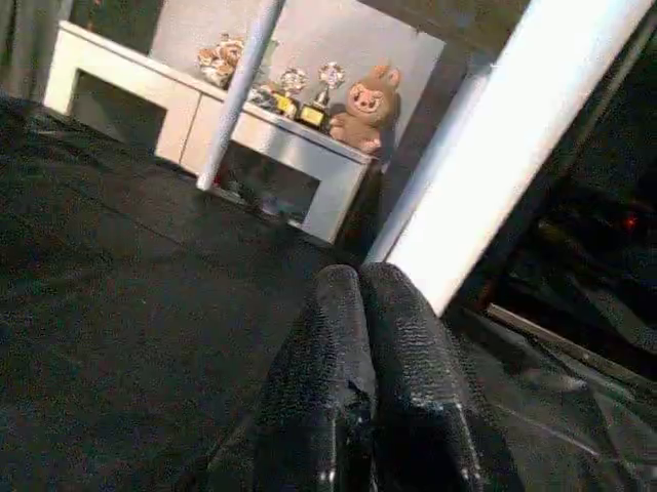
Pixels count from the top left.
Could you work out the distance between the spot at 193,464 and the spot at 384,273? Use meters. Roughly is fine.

0.22 meters

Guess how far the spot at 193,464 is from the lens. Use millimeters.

262 millimeters

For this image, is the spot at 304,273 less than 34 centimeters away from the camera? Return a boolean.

False

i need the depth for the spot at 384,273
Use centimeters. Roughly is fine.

12 centimeters

